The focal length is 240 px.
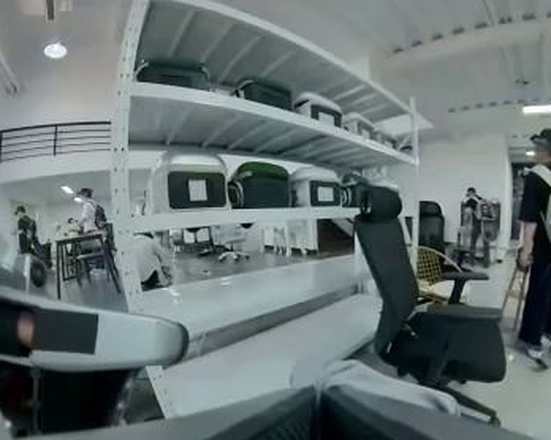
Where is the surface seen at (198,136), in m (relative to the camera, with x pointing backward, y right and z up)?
(-1.245, -0.398, 0.430)

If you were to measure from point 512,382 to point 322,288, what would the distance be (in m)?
1.347

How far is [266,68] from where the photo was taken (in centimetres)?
132.6

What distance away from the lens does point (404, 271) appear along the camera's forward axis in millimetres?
1007

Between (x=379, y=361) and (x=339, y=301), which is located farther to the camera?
(x=339, y=301)

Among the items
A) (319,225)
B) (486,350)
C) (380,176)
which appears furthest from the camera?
(319,225)

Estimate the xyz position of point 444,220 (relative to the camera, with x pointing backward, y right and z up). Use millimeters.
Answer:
(-2191, 1793, 53)

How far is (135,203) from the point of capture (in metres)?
6.447

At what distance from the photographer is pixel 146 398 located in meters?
1.107

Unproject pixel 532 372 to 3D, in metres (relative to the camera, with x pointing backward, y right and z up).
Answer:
(-0.765, 1.601, -0.908)

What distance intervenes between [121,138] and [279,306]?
0.844m

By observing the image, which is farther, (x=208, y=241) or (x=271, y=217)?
(x=208, y=241)

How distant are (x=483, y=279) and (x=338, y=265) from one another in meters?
0.974

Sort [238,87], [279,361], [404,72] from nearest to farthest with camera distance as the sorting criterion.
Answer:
[238,87]
[279,361]
[404,72]

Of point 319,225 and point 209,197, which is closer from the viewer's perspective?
point 209,197

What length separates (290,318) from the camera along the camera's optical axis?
1799 mm

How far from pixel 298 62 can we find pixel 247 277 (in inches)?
49.77

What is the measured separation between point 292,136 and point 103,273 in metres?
4.296

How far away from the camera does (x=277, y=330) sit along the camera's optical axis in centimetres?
165.2

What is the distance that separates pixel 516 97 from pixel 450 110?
113.2 centimetres

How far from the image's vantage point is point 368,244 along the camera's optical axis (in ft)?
2.808

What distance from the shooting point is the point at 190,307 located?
37.00 inches

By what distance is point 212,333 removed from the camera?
1431 millimetres
